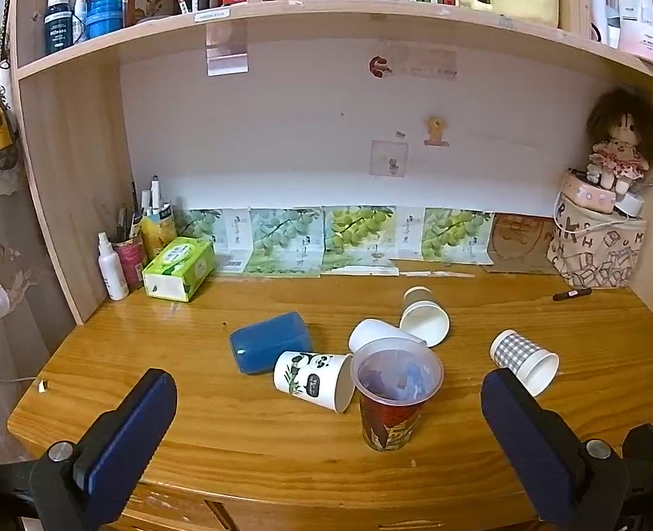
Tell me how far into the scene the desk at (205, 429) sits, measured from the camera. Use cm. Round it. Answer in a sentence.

The desk at (205, 429) lies at roughly 39 cm from the camera.

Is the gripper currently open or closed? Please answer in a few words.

The gripper is open.

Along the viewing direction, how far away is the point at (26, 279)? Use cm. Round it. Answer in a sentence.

Seen from the camera, the point at (26, 279) lies at a depth of 48 cm.

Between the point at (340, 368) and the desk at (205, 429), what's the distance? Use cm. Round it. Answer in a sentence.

Between the point at (340, 368) and the desk at (205, 429), the distance is 18 cm.

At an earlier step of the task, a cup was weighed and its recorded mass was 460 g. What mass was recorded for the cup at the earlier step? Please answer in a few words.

460 g

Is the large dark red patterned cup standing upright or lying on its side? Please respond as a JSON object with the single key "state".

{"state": "upright"}

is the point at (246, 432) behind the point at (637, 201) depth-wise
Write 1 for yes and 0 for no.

0

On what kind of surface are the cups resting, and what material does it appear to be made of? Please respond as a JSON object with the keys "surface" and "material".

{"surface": "desk", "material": "wood"}

